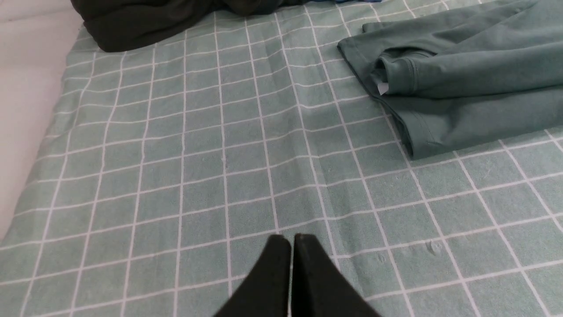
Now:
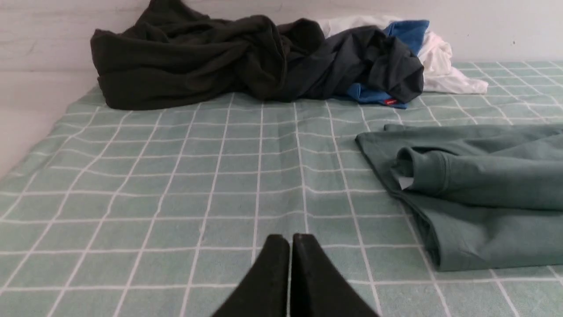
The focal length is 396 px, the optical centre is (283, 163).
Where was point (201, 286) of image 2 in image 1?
[236, 204]
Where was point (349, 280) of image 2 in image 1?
[345, 179]
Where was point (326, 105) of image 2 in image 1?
[306, 10]
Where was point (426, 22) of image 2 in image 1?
out of view
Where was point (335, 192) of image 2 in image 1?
[326, 104]
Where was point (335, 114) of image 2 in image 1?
[315, 20]
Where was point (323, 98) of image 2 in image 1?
[302, 3]
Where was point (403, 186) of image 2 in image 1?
[381, 92]
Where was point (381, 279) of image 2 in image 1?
[369, 174]
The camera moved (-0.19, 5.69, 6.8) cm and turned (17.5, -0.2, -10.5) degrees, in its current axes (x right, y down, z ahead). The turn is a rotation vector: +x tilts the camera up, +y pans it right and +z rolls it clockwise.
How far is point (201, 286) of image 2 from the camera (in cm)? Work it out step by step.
Match in image 1: (236, 204)
Lens distortion: small
With the camera's turn undone = (236, 204) rotated by (-17.5, 0.2, 10.5) degrees = (215, 323)
Parallax in y = 323 - 286 = 37 px
Pixels from centre = 323 - 163 = 160 px
Depth = (focal length * move down - pixels from centre * move ahead) / parallax = (396 * 5.69 - 160 * 6.8) / 37 = (2253.24 - 1088) / 37 = 1165.24 / 37 = 31.5 cm
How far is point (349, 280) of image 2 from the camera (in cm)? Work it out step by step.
Match in image 1: (345, 179)
Lens distortion: small
With the camera's turn undone = (345, 179) rotated by (-17.5, 0.2, 10.5) degrees = (335, 317)
Parallax in y = 317 - 280 = 37 px
Pixels from centre = 317 - 163 = 154 px
Depth = (focal length * move down - pixels from centre * move ahead) / parallax = (396 * 5.69 - 154 * 6.8) / 37 = (2253.24 - 1047.2) / 37 = 1206.04 / 37 = 32.6 cm
